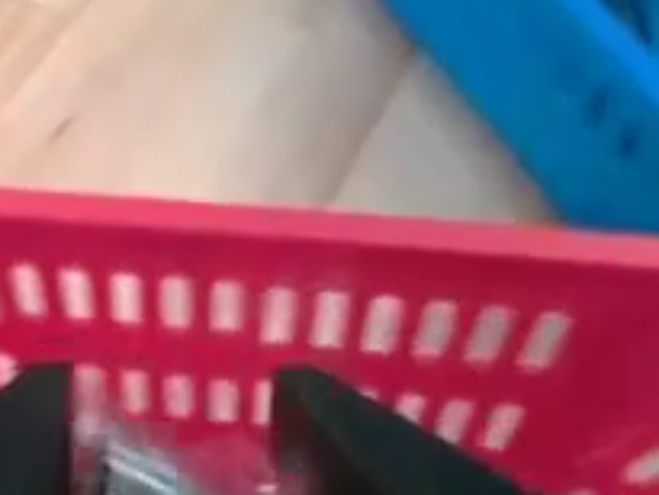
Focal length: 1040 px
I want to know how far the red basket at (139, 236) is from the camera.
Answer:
13.2cm.
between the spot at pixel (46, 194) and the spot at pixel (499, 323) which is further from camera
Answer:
The spot at pixel (499, 323).
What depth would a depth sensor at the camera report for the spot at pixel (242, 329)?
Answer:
14.8cm.
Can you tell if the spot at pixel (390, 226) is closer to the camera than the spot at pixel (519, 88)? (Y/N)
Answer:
Y.
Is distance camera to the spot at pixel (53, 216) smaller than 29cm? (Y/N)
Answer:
Y.
